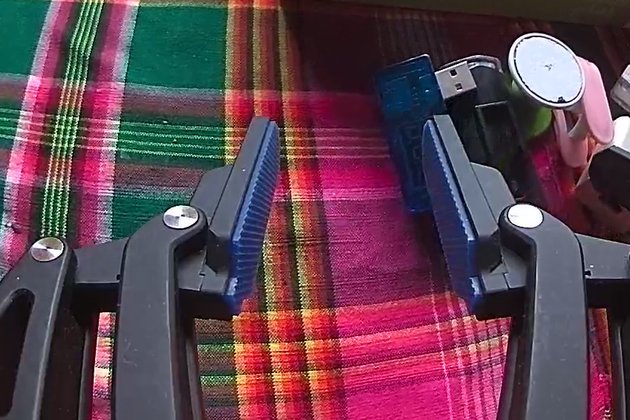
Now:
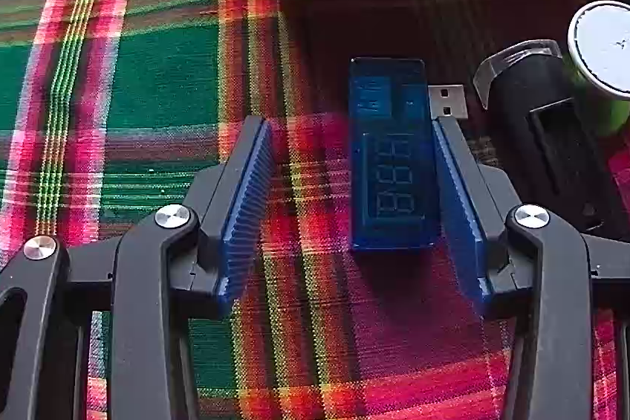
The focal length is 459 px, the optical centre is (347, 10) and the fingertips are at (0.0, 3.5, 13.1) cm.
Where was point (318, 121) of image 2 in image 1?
[307, 97]
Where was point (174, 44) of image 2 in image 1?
[187, 20]
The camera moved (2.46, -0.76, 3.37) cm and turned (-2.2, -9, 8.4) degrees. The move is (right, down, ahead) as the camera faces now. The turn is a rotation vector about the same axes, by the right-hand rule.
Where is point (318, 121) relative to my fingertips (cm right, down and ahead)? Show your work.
Same point in image 1: (307, 97)
Lens distortion: small
Corrected for the turn = (307, 97) rotated by (2.2, 9, -8.4) degrees = (391, 79)
Parallax in x = 391 - 318 = 73 px
Pixels from centre = 391 - 347 = 44 px
Depth = (focal length * move right - pixels from centre * move ahead) / parallax = (459 * 2.46 - 44 * 3.37) / 73 = (1129.14 - 148.28) / 73 = 980.86 / 73 = 13.4 cm
Right of the camera = (x - centre x) * depth / focal length = (318 - 347) * 13.4 / 459 = -0.8 cm
Down from the camera = (y - centre y) * depth / focal length = (121 - 10) * 13.4 / 459 = 3.2 cm
Offset = (right, down, depth) - fingertips = (-0.8, 3.2, 13.4) - (0.0, 3.5, 13.1) = (-0.8, -0.3, 0.3) cm
Is that point where the fingertips would close? yes
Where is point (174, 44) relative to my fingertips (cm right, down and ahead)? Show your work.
Same point in image 1: (187, 20)
Lens distortion: small
Corrected for the turn = (187, 20) rotated by (2.2, 9, -8.4) degrees = (266, 20)
Parallax in x = 266 - 174 = 92 px
Pixels from centre = 266 - 347 = -81 px
Depth = (focal length * move right - pixels from centre * move ahead) / parallax = (459 * 2.46 - (-81) * 3.37) / 92 = (1129.14 - (-272.97)) / 92 = 1402.11 / 92 = 15.2 cm
Right of the camera: about -6.0 cm
Down from the camera: about 1.2 cm
Offset = (right, down, depth) - fingertips = (-6.0, 1.2, 15.2) - (0.0, 3.5, 13.1) = (-6.0, -2.3, 2.1) cm
Is that point where the fingertips would close? no
